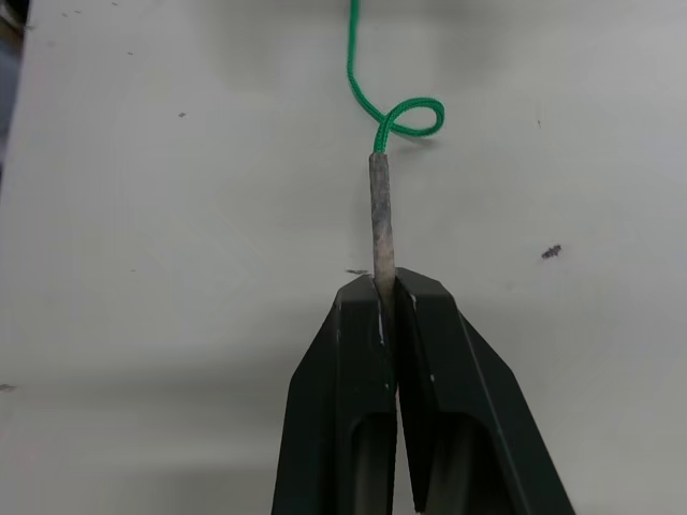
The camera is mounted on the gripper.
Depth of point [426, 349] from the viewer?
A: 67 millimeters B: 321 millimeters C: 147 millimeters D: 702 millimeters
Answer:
A
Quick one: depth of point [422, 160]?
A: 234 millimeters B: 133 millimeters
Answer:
B
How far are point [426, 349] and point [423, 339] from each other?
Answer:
2 millimeters.
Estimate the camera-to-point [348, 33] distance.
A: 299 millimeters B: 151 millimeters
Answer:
B
